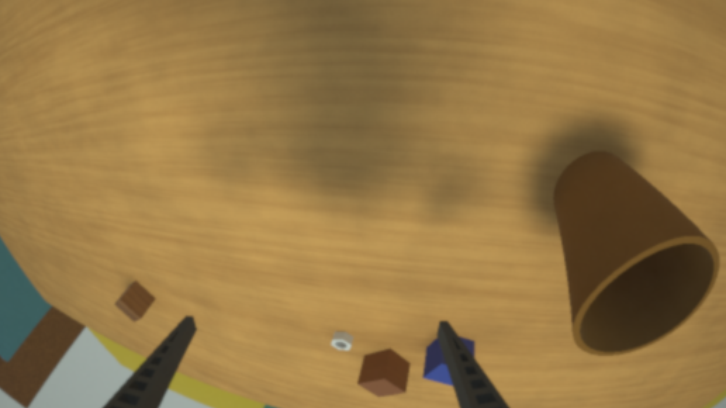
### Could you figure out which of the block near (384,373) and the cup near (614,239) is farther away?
The farther one is the block.

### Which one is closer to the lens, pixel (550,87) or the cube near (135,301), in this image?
Pixel (550,87).

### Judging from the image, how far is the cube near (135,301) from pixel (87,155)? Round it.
About 7 in apart.

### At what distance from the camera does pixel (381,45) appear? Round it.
Pixel (381,45) sits about 5 in away.

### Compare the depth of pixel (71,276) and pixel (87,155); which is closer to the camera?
Pixel (87,155), I think.

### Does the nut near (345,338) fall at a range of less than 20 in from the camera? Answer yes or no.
yes

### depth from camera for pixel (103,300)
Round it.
I'd estimate 15 in.

